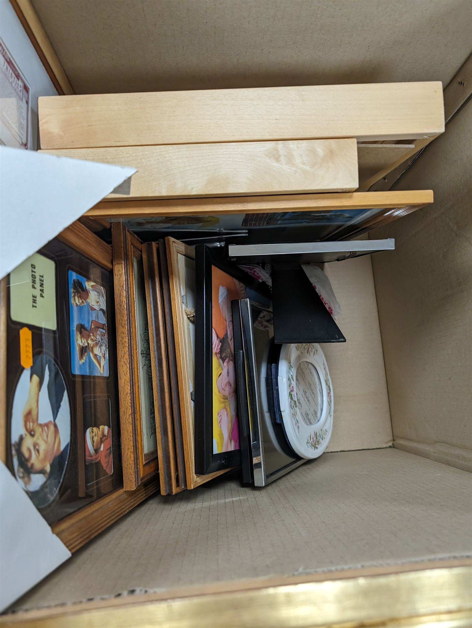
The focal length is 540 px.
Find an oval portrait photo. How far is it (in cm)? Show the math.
Location: (40, 430)
Opposite edges: (40, 507), (41, 353)
Size in pixels = √((41 − 40)² + (507 − 353)²) = 154 px
Real size ≈ 13.0 cm
Distance from the camera = focal length × real size ÷ size in pixels = 540 × 13.0 ÷ 154 = 45.6 cm
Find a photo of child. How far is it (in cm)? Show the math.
Location: (224, 362)
Opposite edges: (222, 271), (224, 451)
Size in pixels = √((224 − 222)² + (451 − 271)²) = 180 px
Real size ≈ 22.2 cm
Distance from the camera = focal length × real size ÷ size in pixels = 540 × 22.2 ÷ 180 = 66.6 cm
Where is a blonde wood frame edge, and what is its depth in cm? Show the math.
Location: (261, 204)
Opposite edges: (85, 214), (431, 197)
Size in pixels = √((431 − 85)² + (214 − 197)²) = 346 px
Real size ≈ 35.1 cm
Distance from the camera = focal length × real size ÷ size in pixels = 540 × 35.1 ÷ 346 = 54.8 cm
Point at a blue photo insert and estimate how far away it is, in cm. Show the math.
Location: (87, 326)
Opposite edges: (81, 275), (92, 374)
Size in pixels = √((92 − 81)² + (374 − 275)²) = 100 px
Real size ≈ 10.3 cm
Distance from the camera = focal length × real size ÷ size in pixels = 540 × 10.3 ÷ 100 = 55.6 cm
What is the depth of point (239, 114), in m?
0.52
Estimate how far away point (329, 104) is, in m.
0.53
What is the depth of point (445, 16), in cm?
54.2
